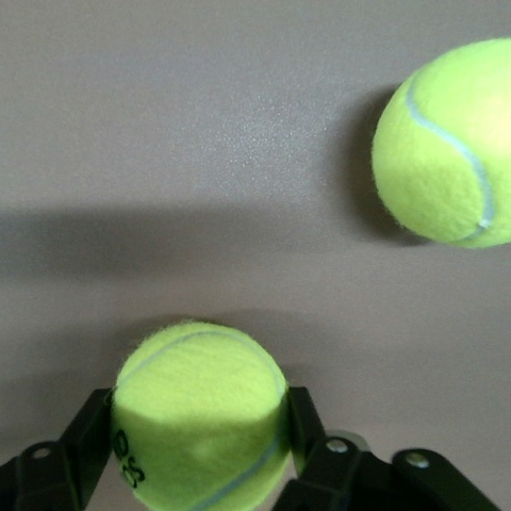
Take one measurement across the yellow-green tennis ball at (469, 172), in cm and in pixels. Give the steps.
Physical size ~ 6.3 cm
Endpoints: (469, 45), (469, 246)
Size in pixels = 246 - 45 = 201 px
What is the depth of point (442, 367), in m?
0.19
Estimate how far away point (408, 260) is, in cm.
18.0
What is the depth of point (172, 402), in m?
0.13
